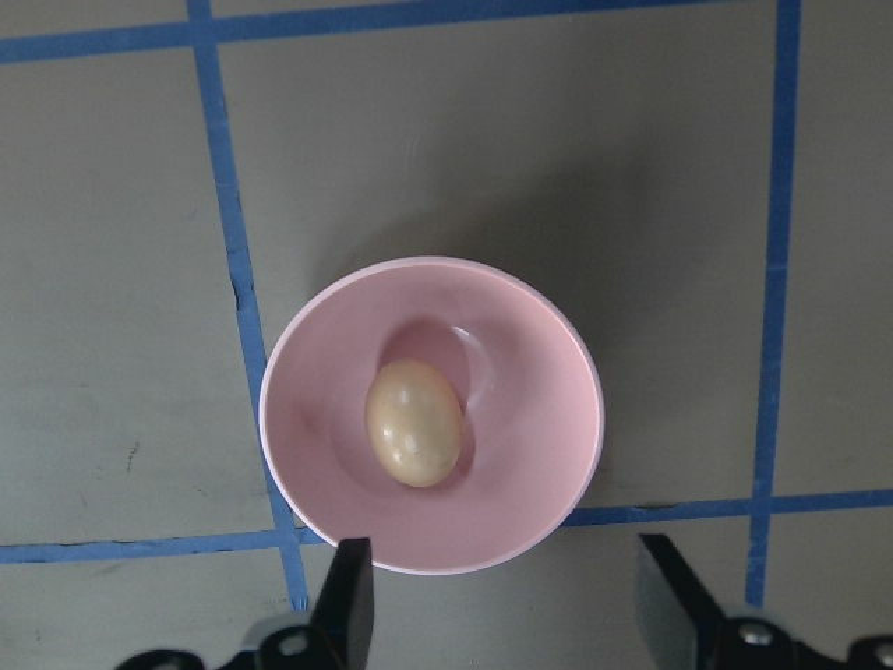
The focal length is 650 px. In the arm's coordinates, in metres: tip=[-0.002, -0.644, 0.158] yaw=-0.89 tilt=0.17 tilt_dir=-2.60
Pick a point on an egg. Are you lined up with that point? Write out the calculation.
Egg: at (413, 412)
Going straight down, the gripper lands at: (484, 378)
Gap right in the picture ≈ -0.031 m
Gap up in the picture ≈ -0.006 m
Picture right, in the arm's axes = (cos(yaw), sin(yaw)) = (cos(-0.89), sin(-0.89)) = (0.629, -0.777)
Picture up, in the arm's axes = (-sin(yaw), cos(yaw)) = (0.777, 0.629)
Move = gap right × picture right + gap up × picture up = -0.031 × (0.629, -0.777) + (-0.006) × (0.777, 0.629) = (-0.024, 0.020) m
Goal = tip + move = (-0.002, -0.644) + (-0.024, 0.020) = (-0.026, -0.624) m
Length of the move = √((-0.024)² + 0.020²) = 0.031 m
Lined up (within 0.02 m)? 0.031 ≥ 0.02, so no
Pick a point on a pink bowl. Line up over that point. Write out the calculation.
Pink bowl: at (519, 369)
Going straight down, the gripper lands at: (484, 378)
Gap right in the picture ≈ 0.016 m
Gap up in the picture ≈ 0.007 m
Picture right, in the arm's axes = (cos(yaw), sin(yaw)) = (cos(-0.89), sin(-0.89)) = (0.629, -0.777)
Picture up, in the arm's axes = (-sin(yaw), cos(yaw)) = (0.777, 0.629)
Move = gap right × picture right + gap up × picture up = 0.016 × (0.629, -0.777) + 0.007 × (0.777, 0.629) = (0.016, -0.008) m
Goal = tip + move = (-0.002, -0.644) + (0.016, -0.008) = (0.014, -0.652) m
Length of the move = √(0.016² + (-0.008)²) = 0.018 m
Already lined up (within 0.02 m)? 0.018 < 0.02, so yes
